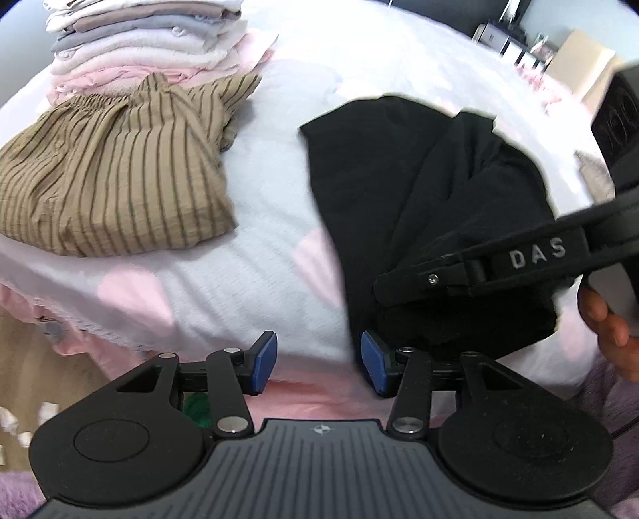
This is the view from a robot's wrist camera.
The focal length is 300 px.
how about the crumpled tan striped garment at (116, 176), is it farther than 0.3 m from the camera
No.

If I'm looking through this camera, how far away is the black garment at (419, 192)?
0.253 m.

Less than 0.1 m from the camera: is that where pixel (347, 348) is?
No.

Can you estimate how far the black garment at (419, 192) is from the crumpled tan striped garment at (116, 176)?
0.249 m.

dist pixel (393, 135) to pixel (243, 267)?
0.202 m.

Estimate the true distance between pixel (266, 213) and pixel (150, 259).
0.095 m.

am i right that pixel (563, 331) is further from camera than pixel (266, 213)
Yes.

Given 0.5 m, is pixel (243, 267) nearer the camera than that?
Yes.

